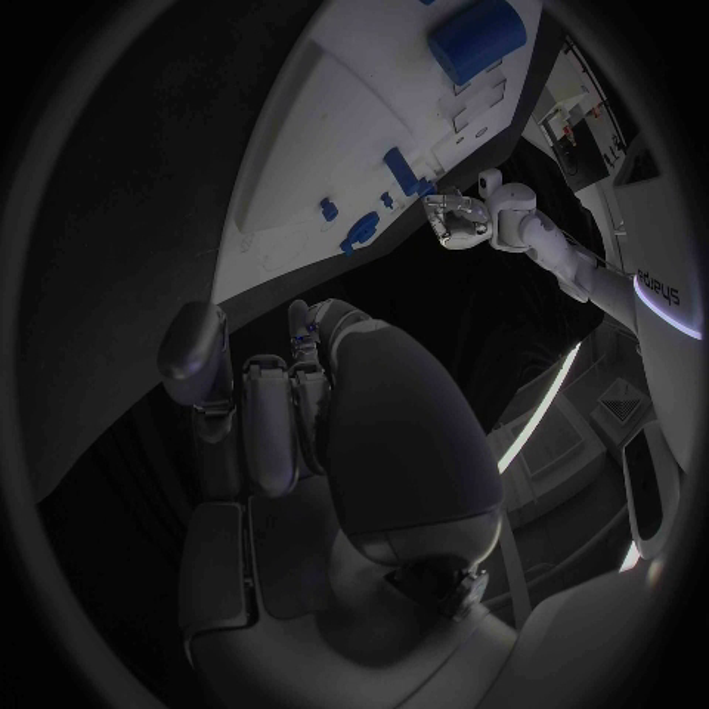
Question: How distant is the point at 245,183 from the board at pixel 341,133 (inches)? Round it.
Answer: 3 inches

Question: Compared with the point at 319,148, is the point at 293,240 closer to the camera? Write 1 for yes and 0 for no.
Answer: 0

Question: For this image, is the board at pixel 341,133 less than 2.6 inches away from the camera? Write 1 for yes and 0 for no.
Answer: 0

